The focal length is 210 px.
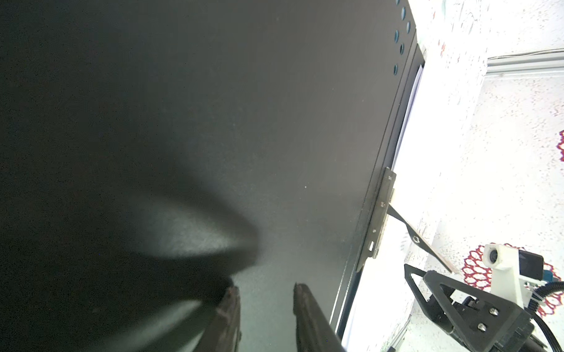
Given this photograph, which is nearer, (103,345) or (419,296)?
(103,345)

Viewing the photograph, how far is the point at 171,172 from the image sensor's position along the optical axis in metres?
0.064

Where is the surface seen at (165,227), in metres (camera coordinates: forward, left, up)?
(0.066, 0.038, -0.016)

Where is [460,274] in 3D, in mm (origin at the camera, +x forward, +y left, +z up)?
(631, -514, -266)

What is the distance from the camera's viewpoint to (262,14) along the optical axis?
0.075m

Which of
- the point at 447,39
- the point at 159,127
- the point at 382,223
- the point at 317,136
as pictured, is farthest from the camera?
the point at 447,39

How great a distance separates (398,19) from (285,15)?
117 mm

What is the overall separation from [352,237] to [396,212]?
0.111m

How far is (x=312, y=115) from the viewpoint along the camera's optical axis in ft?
0.355

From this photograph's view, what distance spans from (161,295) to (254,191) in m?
0.048

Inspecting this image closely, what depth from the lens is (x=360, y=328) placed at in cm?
26.6

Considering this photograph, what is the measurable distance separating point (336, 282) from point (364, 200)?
0.068 m

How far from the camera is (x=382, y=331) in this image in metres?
0.369

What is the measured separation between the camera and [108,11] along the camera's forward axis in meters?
0.046

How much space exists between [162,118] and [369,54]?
130 millimetres

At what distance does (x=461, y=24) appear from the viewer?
0.290 m

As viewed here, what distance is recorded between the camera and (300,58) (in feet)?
0.308

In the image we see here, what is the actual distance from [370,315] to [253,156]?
0.989 ft

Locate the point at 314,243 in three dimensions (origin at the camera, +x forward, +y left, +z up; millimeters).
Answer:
(137, -21, -41)

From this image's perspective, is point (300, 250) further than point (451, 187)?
No

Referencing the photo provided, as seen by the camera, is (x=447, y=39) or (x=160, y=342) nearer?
(x=160, y=342)

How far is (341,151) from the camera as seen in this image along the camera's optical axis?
0.446ft

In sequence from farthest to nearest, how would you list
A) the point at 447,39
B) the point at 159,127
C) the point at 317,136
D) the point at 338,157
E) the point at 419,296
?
the point at 419,296
the point at 447,39
the point at 338,157
the point at 317,136
the point at 159,127
